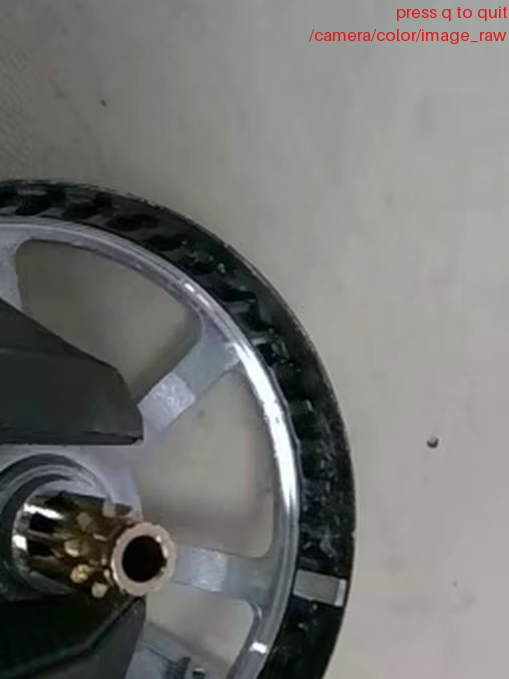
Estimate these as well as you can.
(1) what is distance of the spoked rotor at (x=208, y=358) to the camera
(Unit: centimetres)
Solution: 12.3 cm
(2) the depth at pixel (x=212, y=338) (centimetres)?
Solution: 12.3 cm
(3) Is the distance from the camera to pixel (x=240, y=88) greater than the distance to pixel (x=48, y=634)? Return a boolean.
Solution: True
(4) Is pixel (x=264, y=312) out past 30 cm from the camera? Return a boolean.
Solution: False
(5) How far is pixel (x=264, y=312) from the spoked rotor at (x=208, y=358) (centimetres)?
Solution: 1.1 cm
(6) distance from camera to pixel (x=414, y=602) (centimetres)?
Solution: 17.4 cm
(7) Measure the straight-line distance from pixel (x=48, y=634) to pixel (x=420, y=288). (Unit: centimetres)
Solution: 11.6 cm
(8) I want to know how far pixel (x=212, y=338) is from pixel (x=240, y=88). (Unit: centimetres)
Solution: 4.4 cm
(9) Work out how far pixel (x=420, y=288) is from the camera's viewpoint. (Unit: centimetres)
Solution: 16.8 cm
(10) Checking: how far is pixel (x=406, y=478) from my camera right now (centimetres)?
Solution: 16.8 cm
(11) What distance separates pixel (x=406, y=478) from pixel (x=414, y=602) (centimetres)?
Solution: 3.0 cm
